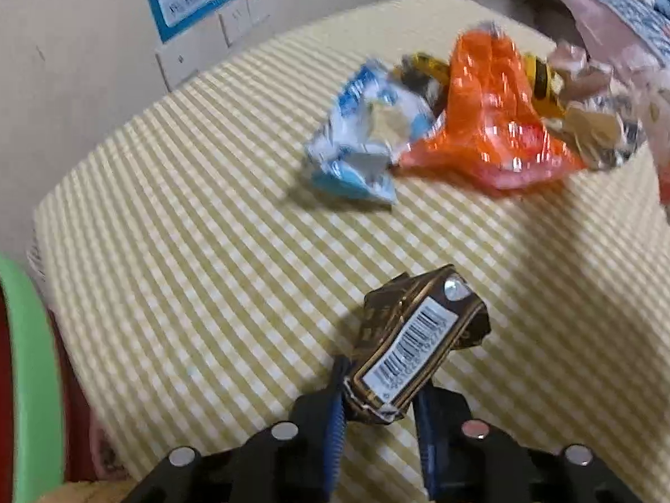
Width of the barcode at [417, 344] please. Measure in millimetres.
12mm
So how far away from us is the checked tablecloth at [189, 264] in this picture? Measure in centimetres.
16.0cm
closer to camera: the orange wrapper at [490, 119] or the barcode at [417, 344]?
the barcode
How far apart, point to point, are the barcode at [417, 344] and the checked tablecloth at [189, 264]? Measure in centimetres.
12.8cm
